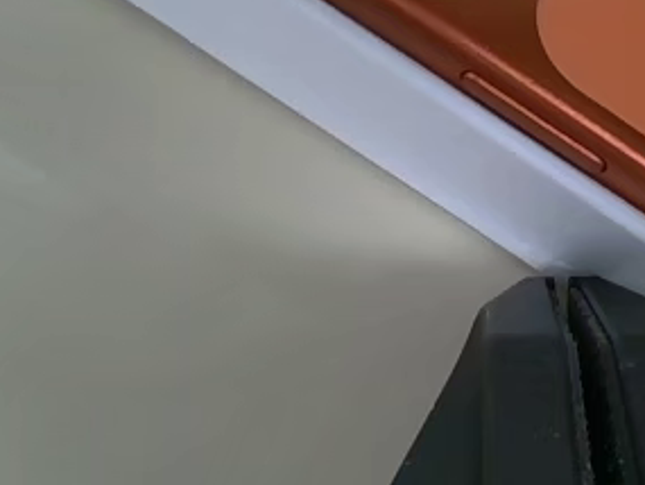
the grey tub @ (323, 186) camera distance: Not in this picture.
measured depth of the spot at (406, 57): 85 mm.
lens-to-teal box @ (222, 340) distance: No teal box in view.
shallow white box in frame: True.
